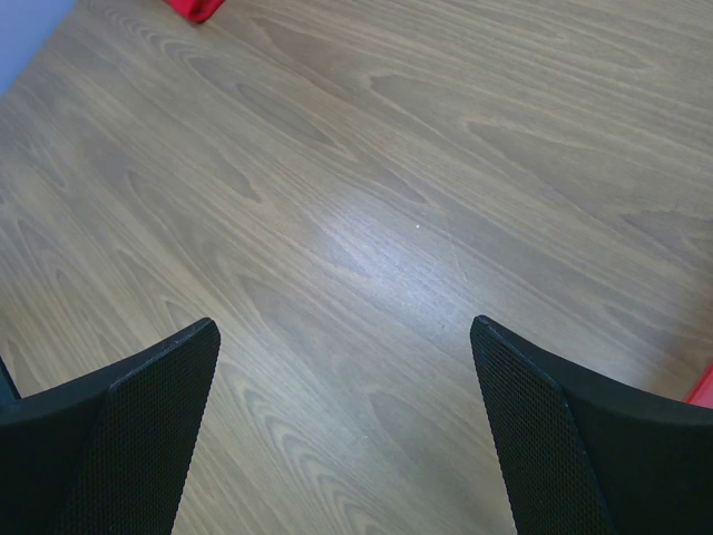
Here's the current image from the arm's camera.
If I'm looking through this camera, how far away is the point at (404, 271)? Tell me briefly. 33.3 cm or so.
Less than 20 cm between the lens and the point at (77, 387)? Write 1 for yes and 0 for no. 1
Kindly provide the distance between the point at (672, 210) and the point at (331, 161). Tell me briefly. Roughly 25.8 cm in a straight line.
